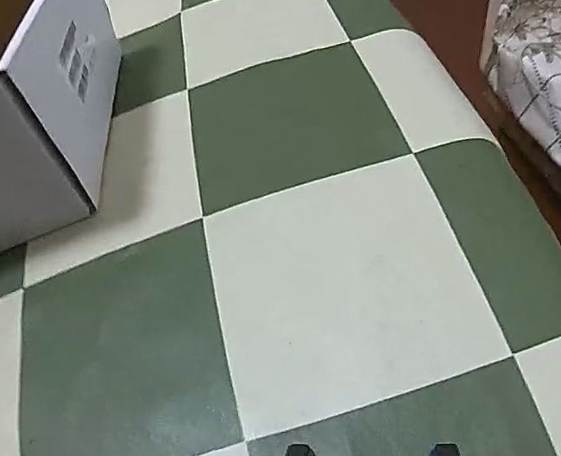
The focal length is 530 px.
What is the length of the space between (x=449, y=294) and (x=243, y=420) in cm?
6.8

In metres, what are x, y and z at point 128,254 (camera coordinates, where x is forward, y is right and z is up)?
(0.184, -0.054, -0.008)

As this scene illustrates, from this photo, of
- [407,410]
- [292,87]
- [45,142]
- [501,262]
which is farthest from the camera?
[292,87]

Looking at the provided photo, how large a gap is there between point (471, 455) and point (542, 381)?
2.9cm

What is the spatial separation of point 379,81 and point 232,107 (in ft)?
0.200

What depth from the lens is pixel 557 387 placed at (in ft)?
0.400

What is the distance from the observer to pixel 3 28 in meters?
0.244

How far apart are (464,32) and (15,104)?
1.008m

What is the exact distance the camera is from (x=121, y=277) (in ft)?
0.585

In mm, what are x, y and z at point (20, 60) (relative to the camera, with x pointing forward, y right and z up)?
(155, -87, 57)

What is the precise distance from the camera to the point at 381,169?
0.181m

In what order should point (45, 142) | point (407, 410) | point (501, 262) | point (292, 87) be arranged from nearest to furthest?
point (407, 410)
point (501, 262)
point (45, 142)
point (292, 87)

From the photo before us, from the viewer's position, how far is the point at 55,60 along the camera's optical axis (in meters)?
0.183

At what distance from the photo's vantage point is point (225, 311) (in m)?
0.160

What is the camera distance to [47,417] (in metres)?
0.153

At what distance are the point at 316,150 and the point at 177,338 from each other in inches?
3.27

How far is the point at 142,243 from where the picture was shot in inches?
7.29

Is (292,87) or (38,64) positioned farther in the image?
(292,87)

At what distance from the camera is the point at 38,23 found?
0.171 metres

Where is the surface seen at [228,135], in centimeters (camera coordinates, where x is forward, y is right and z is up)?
(21.0, -2.1, 3.7)

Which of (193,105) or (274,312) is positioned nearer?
(274,312)

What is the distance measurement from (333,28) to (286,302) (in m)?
0.149
